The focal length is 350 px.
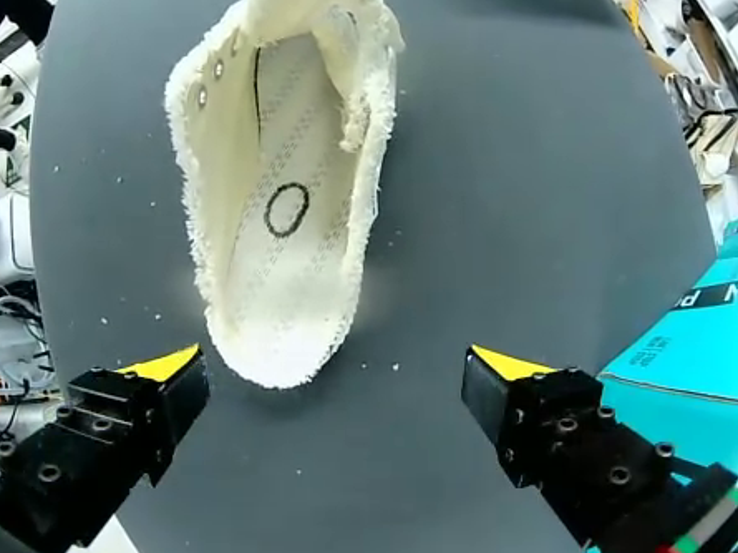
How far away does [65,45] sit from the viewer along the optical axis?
0.172 meters

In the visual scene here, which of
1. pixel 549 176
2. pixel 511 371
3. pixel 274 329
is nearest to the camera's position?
pixel 511 371

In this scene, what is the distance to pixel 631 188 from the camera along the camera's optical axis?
0.814ft

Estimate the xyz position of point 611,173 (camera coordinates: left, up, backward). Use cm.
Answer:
(-21.6, 8.1, -24.4)

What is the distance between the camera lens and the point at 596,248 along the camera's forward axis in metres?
0.237

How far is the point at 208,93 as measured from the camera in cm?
11.3

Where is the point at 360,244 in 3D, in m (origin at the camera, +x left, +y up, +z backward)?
(0.003, 0.013, -0.141)

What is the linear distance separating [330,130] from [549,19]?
0.273 meters

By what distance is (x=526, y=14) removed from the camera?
0.792 ft

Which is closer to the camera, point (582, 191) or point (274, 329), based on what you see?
point (274, 329)

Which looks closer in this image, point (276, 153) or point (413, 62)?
point (276, 153)

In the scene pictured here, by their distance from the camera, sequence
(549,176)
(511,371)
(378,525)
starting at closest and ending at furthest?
(511,371), (378,525), (549,176)

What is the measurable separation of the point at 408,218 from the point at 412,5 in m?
0.183

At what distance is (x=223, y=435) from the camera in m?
0.190

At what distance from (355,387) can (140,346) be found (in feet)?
0.451

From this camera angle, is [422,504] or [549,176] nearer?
[422,504]

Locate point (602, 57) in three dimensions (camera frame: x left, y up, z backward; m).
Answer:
(-0.260, 0.218, -0.256)

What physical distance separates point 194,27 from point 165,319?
0.219m

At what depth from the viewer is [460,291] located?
216mm

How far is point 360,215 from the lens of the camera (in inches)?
5.27

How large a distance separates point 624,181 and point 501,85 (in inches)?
5.74

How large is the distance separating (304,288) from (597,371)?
0.782 ft

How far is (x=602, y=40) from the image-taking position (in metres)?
0.259
